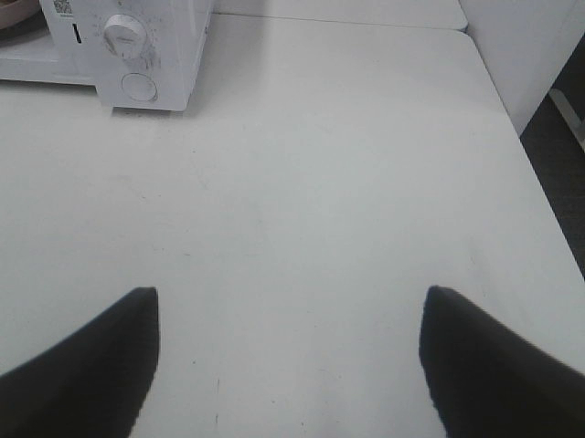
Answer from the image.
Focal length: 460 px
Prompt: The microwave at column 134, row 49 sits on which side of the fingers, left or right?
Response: The answer is left.

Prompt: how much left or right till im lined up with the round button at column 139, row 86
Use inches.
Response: 6.0 in to the left or so.

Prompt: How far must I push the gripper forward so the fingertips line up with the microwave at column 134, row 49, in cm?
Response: Roughly 35.4 cm.

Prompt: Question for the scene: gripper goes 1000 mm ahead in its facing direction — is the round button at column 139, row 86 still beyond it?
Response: no

